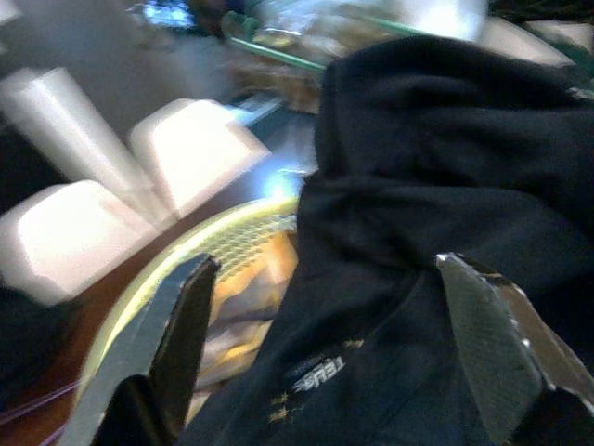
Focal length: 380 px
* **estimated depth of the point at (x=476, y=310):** 90 mm.
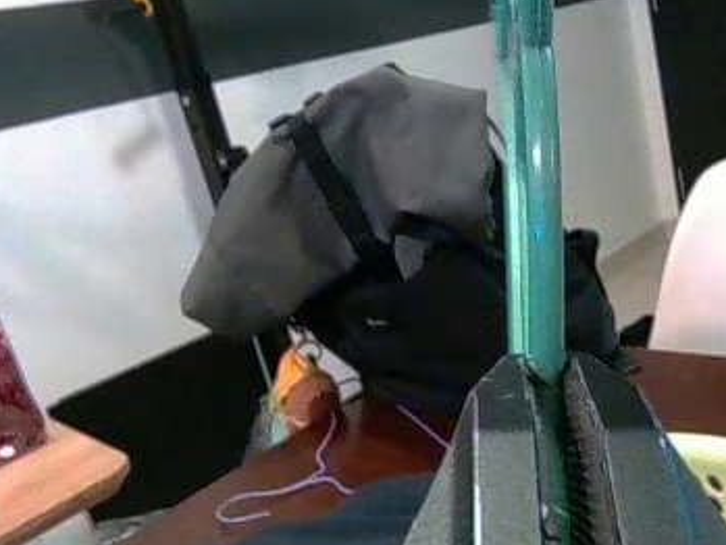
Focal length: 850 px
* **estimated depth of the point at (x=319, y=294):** 770 mm.
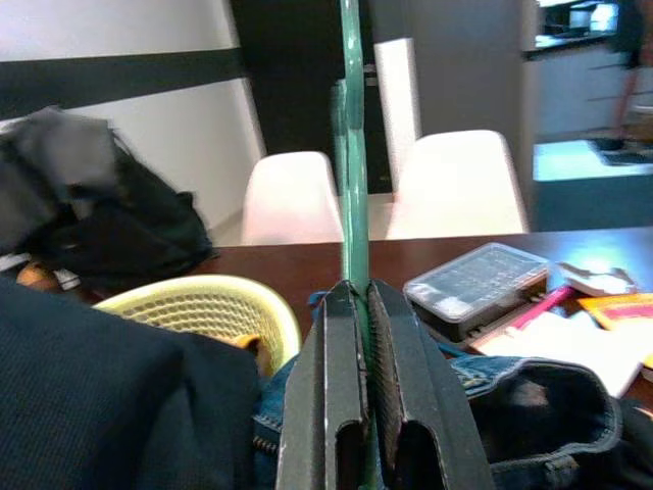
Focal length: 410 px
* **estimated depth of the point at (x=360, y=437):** 67 mm.
